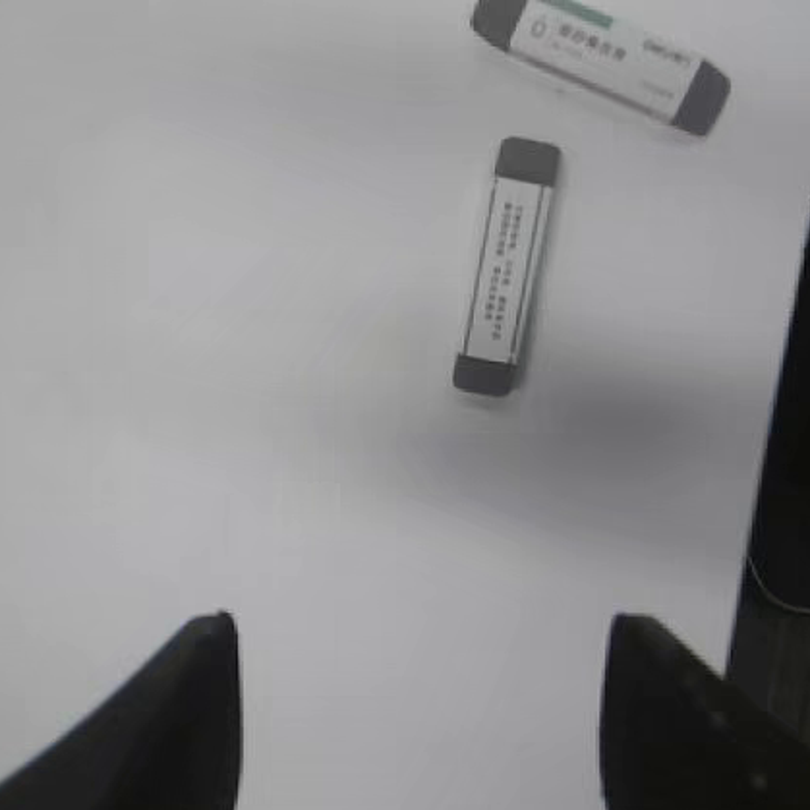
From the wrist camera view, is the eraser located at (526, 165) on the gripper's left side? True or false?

false

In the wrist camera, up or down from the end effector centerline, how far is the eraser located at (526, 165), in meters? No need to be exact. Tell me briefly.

Looks like 0.05 m up.

